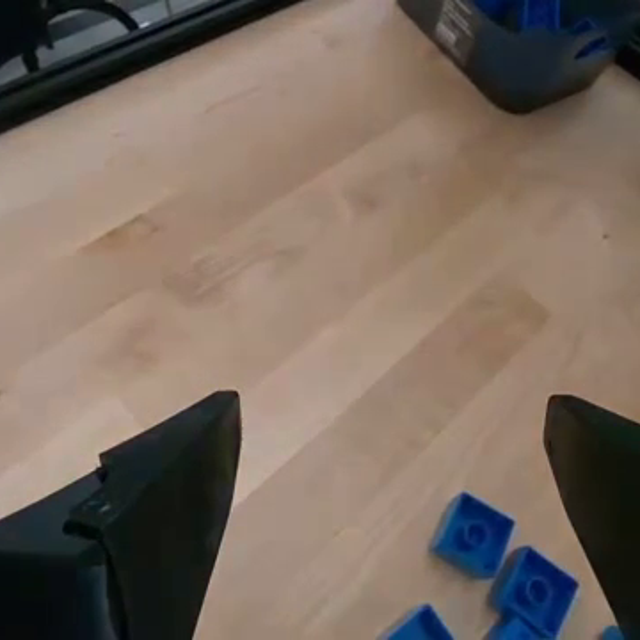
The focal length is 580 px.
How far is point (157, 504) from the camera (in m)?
0.073
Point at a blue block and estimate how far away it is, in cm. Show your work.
Position in the image: (477, 527)
Edge pixels: (443, 521), (503, 551)
Size in the image = √((503 - 443)² + (551 - 521)²) = 67 px
True size ≈ 3.6 cm
Depth = focal length · true size / size in the image = 580 · 3.6 / 67 = 31.2 cm
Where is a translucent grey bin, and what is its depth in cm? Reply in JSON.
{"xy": [532, 64], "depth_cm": 44.6}
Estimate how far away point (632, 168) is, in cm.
48.2
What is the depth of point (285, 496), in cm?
31.5
